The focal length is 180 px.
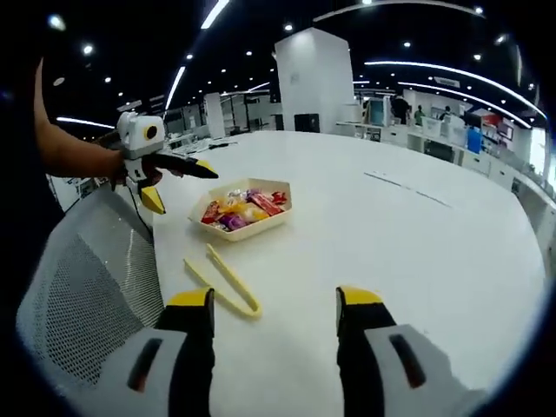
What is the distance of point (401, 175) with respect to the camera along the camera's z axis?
473 mm

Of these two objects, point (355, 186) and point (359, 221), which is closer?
point (359, 221)

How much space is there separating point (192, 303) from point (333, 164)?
2.006ft

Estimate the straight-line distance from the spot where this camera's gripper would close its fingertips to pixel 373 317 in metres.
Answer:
0.070

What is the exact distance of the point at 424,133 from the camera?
1523 millimetres

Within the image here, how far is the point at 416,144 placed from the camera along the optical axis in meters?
1.974

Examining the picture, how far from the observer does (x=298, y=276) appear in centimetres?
22.2

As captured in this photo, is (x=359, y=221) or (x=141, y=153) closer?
(x=141, y=153)

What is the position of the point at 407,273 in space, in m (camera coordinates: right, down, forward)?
(0.180, 0.085, 0.191)

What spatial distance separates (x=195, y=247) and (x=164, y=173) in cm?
72.6

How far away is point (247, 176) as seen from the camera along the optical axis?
1.879 feet

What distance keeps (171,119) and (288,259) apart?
655.2cm

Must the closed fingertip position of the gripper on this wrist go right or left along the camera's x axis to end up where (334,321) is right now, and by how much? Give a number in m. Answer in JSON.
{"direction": "right", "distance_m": 0.052}

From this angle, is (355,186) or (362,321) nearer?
(362,321)

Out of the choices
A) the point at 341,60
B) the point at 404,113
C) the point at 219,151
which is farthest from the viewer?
the point at 404,113

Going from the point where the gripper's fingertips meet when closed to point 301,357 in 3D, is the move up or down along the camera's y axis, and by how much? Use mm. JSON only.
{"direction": "down", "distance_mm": 84}

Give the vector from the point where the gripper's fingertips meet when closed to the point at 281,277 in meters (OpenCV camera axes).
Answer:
(-0.004, 0.031, 0.097)

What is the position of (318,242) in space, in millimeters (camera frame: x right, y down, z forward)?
(66, 50, 275)

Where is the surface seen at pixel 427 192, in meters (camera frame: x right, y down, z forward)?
(0.415, -0.050, 0.369)

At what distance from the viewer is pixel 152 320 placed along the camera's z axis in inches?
6.49

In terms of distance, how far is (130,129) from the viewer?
0.204 meters

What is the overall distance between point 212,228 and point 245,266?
0.286 feet

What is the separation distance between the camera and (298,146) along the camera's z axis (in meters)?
0.923

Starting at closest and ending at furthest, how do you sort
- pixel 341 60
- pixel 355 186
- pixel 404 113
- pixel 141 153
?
1. pixel 141 153
2. pixel 355 186
3. pixel 341 60
4. pixel 404 113

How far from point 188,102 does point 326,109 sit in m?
4.863

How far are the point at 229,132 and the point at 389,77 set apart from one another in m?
5.860

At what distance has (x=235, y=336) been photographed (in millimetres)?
156
